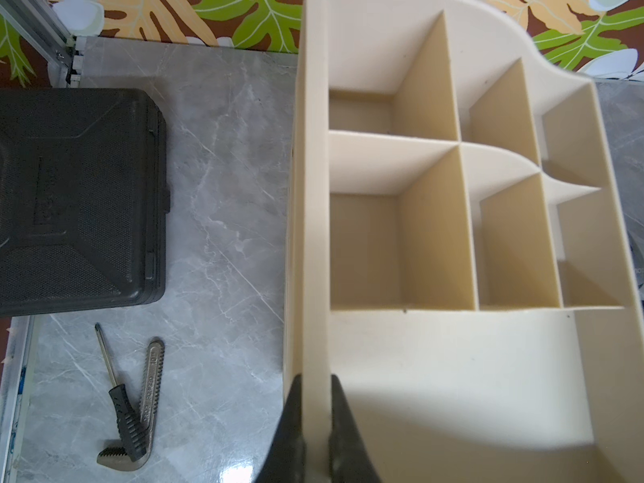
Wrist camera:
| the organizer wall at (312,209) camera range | 0.08 meters. |
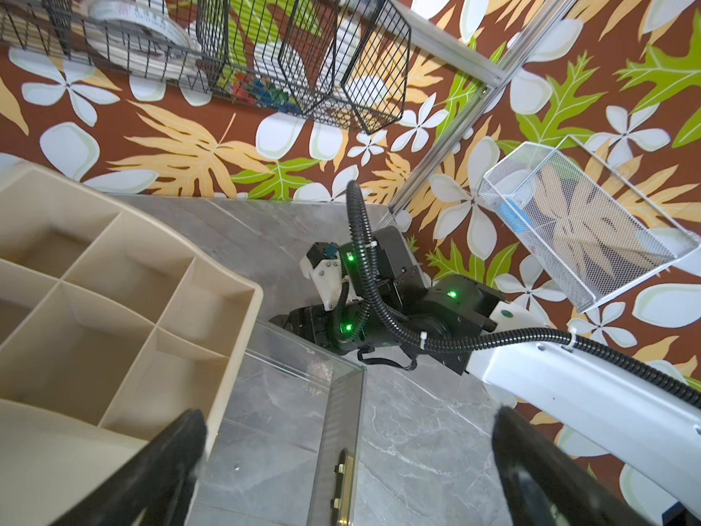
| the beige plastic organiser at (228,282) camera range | 0.23 meters. |
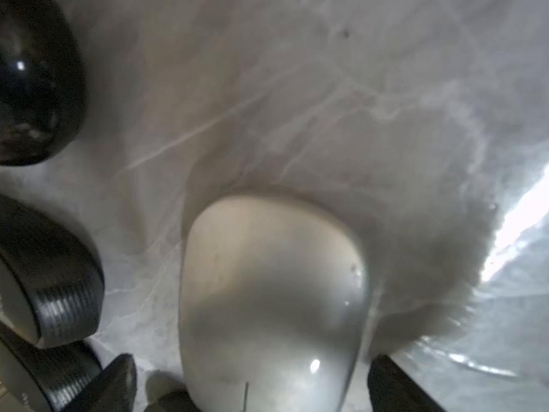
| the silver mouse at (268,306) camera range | 0.08 meters. |
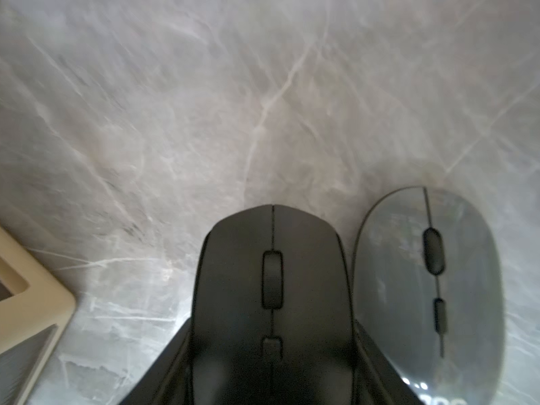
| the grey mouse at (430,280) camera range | 0.09 meters. |
